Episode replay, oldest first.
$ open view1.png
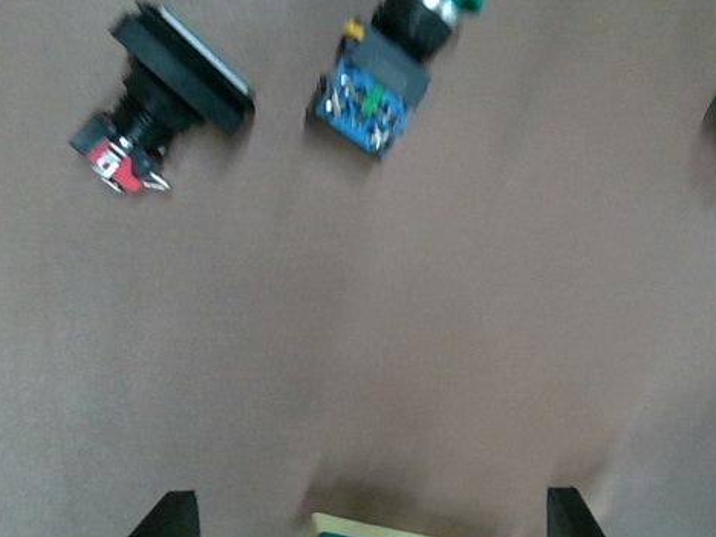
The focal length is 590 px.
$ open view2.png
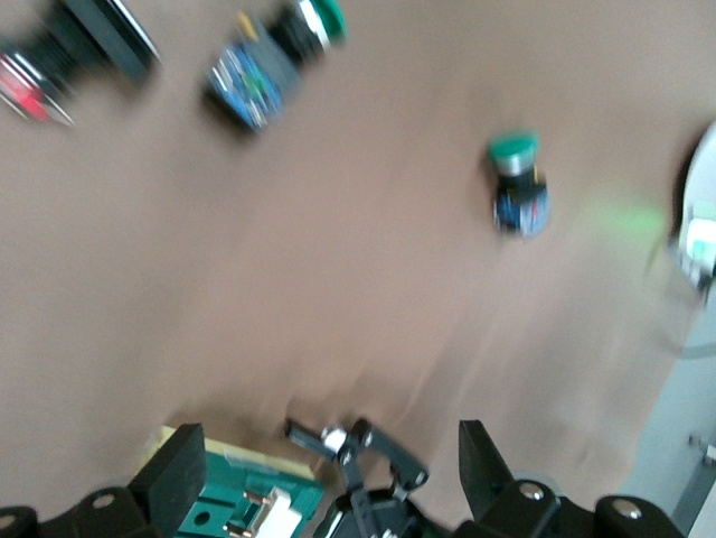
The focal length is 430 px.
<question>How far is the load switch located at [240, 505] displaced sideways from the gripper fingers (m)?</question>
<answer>0.061 meters to the left, roughly.</answer>
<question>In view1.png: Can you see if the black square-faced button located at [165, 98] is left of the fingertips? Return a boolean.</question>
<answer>True</answer>
